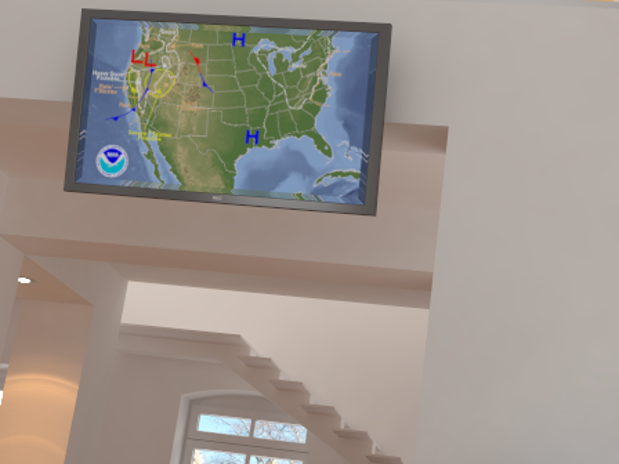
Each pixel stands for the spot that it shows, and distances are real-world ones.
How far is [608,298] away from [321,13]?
5.92 feet

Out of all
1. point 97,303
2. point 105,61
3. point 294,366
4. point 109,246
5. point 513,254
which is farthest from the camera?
point 294,366

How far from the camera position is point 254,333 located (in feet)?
38.7

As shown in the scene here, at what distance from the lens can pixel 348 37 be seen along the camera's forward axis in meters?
5.19

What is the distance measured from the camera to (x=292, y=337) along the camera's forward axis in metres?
11.7

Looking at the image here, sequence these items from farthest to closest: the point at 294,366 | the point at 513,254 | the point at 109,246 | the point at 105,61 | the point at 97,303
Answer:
the point at 294,366
the point at 97,303
the point at 109,246
the point at 105,61
the point at 513,254

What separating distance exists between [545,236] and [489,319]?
1.37 feet

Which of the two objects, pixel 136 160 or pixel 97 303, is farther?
pixel 97 303

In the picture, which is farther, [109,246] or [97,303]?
[97,303]

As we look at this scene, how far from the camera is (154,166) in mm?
5332

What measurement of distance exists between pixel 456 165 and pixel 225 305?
6.95m

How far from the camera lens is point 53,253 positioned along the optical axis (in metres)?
8.50

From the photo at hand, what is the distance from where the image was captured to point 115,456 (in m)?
11.7

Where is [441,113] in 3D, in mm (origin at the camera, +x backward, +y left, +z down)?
(-5289, -571, -512)

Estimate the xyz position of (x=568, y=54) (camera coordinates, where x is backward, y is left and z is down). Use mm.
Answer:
(-5277, -1121, -769)

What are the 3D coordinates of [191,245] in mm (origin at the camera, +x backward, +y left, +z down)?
(-7928, 763, 83)

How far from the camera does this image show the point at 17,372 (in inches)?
395

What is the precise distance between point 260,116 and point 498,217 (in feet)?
3.60

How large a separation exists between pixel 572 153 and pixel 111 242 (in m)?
3.78

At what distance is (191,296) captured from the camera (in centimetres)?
1202

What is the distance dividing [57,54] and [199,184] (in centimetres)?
102

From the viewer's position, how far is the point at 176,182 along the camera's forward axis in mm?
5308

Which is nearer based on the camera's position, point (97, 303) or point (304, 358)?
point (97, 303)
